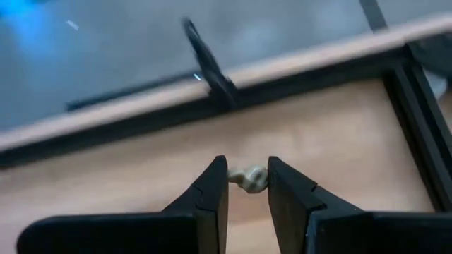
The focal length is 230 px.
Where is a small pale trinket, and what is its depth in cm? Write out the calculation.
Location: (248, 178)
Edge pixels: (246, 167), (250, 193)
Size in the image = √((250 - 246)² + (193 - 167)²) = 26 px
Actual size ≈ 1.2 cm
Distance = focal length · actual size / size in the image = 230 · 1.2 / 26 = 10.6 cm
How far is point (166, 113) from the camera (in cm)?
21.4
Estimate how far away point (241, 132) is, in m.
0.212
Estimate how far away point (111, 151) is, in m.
0.228
